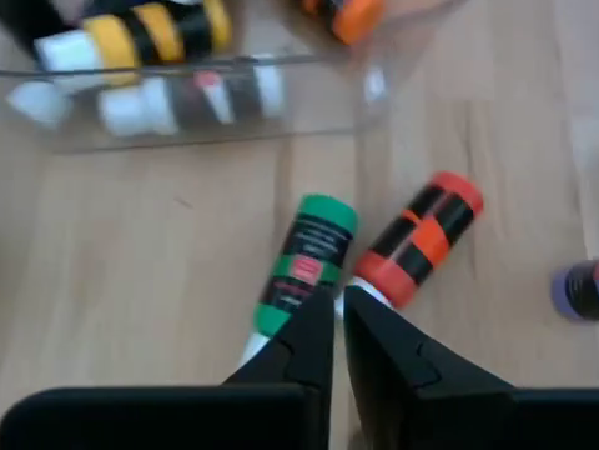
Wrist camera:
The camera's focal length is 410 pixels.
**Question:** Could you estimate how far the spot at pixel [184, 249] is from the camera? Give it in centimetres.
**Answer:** 23.6

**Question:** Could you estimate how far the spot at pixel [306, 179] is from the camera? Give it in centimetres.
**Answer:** 25.0

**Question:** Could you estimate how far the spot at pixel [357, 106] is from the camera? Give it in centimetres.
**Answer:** 26.5

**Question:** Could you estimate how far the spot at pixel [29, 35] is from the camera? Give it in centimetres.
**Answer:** 22.4

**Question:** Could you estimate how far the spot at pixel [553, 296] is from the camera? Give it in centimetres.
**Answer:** 23.0

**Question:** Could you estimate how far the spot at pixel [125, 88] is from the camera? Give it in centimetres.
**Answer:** 22.5

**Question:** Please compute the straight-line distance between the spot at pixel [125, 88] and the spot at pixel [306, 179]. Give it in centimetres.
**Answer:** 11.5

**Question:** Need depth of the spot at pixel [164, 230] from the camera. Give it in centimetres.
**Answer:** 23.8

